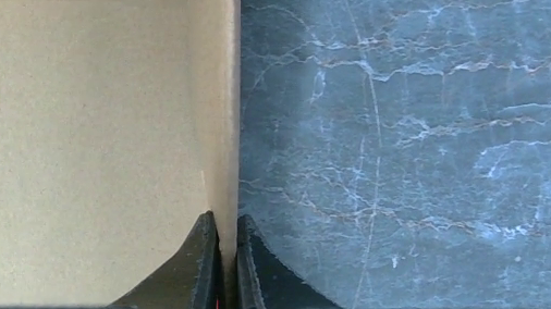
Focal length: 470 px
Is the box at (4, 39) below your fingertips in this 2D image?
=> No.
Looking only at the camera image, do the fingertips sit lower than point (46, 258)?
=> No.
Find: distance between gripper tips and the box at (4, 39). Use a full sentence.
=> The straight-line distance between the gripper tips and the box at (4, 39) is 98 mm.
